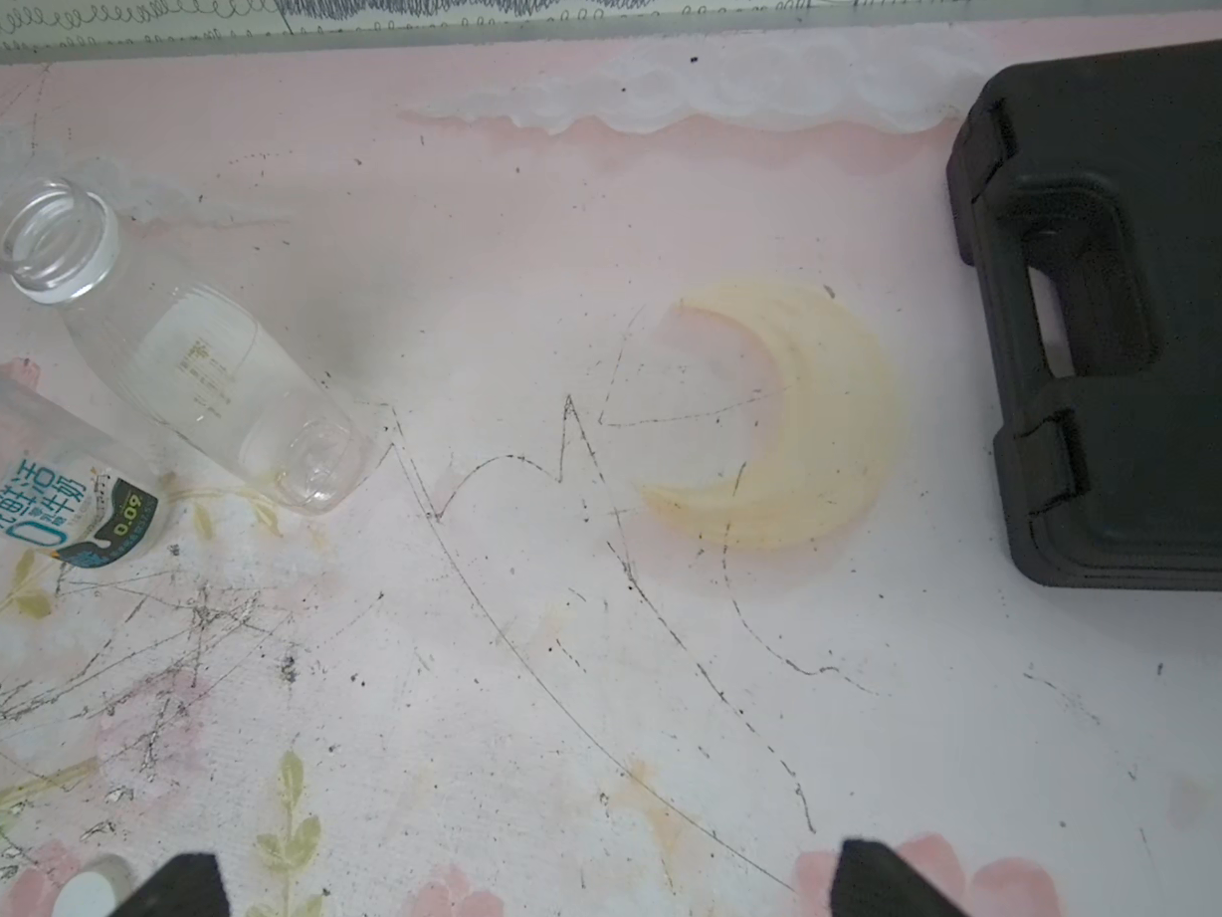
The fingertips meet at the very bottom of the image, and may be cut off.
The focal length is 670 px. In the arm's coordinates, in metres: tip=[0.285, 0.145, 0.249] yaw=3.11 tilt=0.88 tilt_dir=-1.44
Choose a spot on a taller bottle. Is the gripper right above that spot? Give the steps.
Taller bottle: pixel (167, 338)
Going straight down, the gripper lands at: (618, 833)
Gap right in the picture ≈ -0.159 m
Gap up in the picture ≈ 0.165 m
Picture right, in the arm's axes = (cos(yaw), sin(yaw)) = (cos(3.11), sin(3.11)) = (-1.000, 0.032)
Picture up, in the arm's axes = (-sin(yaw), cos(yaw)) = (-0.032, -1.000)
Move = gap right × picture right + gap up × picture up = -0.159 × (-1.000, 0.032) + 0.165 × (-0.032, -1.000) = (0.154, -0.170) m
Target = tip + move = (0.285, 0.145) + (0.154, -0.170) = (0.439, -0.025) m
Distance to move = √(0.154² + (-0.170)²) = 0.229 m
Lined up (within 0.02 m)? 0.229 ≥ 0.02, so no
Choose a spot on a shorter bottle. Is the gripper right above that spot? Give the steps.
Shorter bottle: pixel (8, 467)
Going straight down, the gripper lands at: (618, 833)
Gap right in the picture ≈ -0.270 m
Gap up in the picture ≈ 0.142 m
Picture right, in the arm's axes = (cos(yaw), sin(yaw)) = (cos(3.11), sin(3.11)) = (-1.000, 0.032)
Picture up, in the arm's axes = (-sin(yaw), cos(yaw)) = (-0.032, -1.000)
Move = gap right × picture right + gap up × picture up = -0.270 × (-1.000, 0.032) + 0.142 × (-0.032, -1.000) = (0.265, -0.151) m
Target = tip + move = (0.285, 0.145) + (0.265, -0.151) = (0.550, -0.006) m
Distance to move = √(0.265² + (-0.151)²) = 0.305 m
Lined up (within 0.02 m)? 0.305 ≥ 0.02, so no
